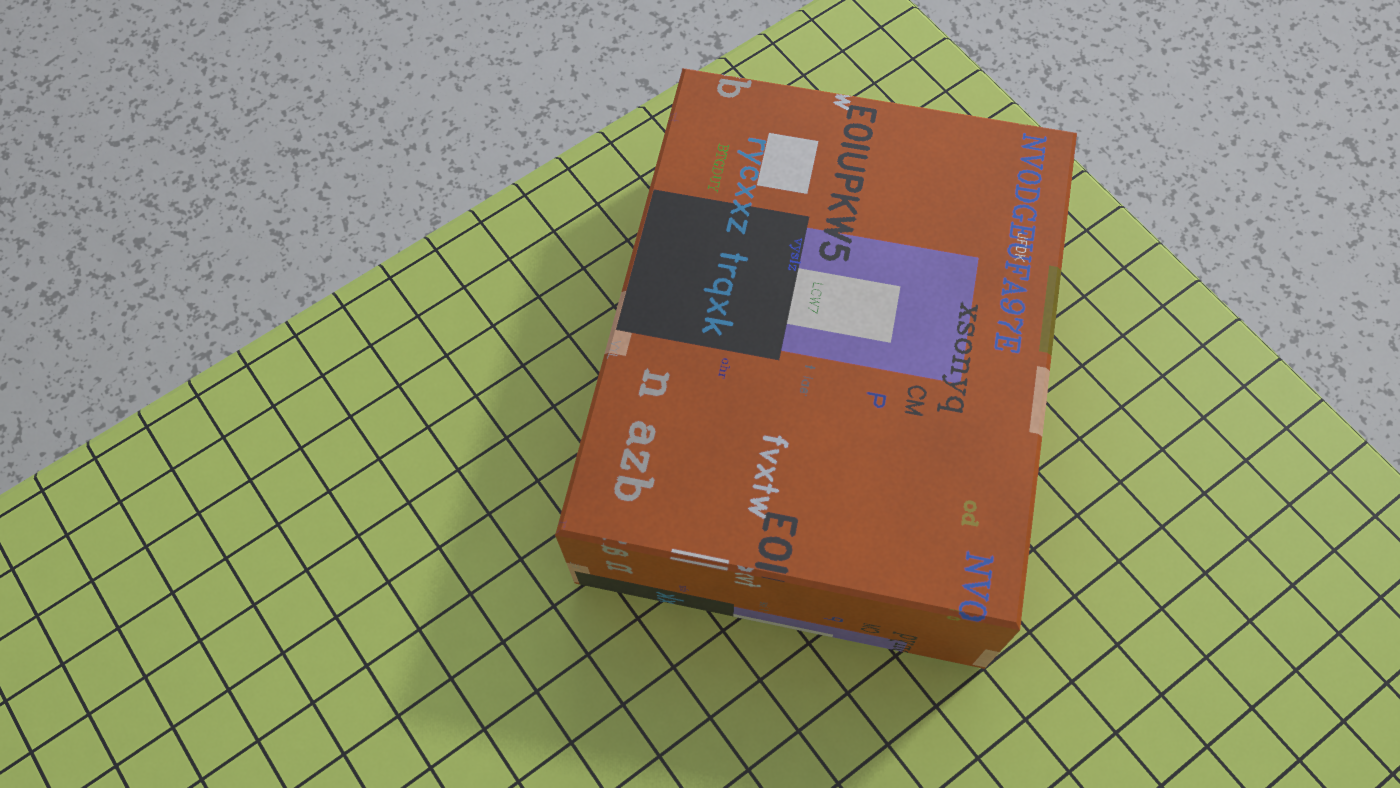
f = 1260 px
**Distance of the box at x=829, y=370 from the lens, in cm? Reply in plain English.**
About 18.9 centimeters from the camera.

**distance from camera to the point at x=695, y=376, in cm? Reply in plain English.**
Around 18.9 centimeters.

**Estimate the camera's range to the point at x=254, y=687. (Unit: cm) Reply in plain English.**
It's roughly 19.9 centimeters from the lens.

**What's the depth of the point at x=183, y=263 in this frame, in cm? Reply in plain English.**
About 102.0 centimeters from the camera.

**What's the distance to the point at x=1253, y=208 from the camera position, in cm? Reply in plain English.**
Depth: 102.4 centimeters.

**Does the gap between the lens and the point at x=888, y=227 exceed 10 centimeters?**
Yes

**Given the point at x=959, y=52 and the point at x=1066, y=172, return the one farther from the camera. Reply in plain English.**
The point at x=959, y=52 is deeper.

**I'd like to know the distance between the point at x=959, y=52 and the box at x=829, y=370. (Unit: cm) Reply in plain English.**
Estimated: 9.1 centimeters.

